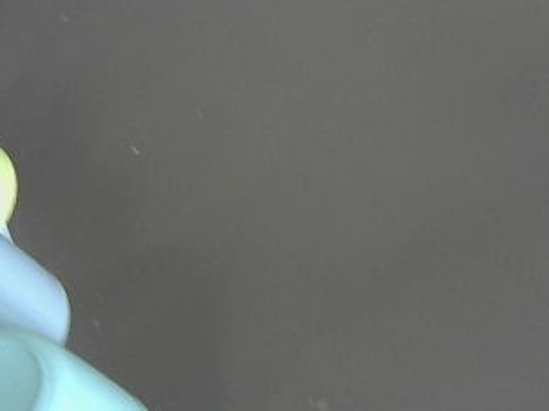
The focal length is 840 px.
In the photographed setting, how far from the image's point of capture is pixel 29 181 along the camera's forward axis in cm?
51.2

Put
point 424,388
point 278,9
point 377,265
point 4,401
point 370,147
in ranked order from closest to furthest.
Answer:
point 4,401 < point 424,388 < point 377,265 < point 370,147 < point 278,9

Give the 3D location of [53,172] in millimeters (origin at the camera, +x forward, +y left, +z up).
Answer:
(513, 131, 20)

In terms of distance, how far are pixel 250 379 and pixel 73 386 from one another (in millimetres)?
168

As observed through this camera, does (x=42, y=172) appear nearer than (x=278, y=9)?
Yes

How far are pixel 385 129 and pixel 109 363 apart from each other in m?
0.202

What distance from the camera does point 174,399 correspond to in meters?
0.446

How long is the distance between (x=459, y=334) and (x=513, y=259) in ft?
0.171

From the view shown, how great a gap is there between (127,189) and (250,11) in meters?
0.145

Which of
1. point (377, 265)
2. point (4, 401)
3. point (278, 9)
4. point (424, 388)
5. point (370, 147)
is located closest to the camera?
point (4, 401)

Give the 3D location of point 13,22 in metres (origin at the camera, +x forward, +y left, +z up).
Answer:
(0.567, 0.174, 0.123)

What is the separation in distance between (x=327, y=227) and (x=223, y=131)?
0.091 meters

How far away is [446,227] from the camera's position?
0.467 metres

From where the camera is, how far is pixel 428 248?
1.520 ft

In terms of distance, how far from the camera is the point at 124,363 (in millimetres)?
457

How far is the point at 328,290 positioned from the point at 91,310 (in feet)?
0.424

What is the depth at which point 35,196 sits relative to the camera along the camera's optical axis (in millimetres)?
507

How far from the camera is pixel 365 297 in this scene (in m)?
0.456

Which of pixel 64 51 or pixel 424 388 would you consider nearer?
pixel 424 388

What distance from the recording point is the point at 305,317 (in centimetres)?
45.6

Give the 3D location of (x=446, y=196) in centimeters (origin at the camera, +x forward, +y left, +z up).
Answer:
(47.5, -9.8, 0.5)

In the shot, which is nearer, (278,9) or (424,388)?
(424,388)

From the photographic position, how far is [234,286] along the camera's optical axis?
1.535ft
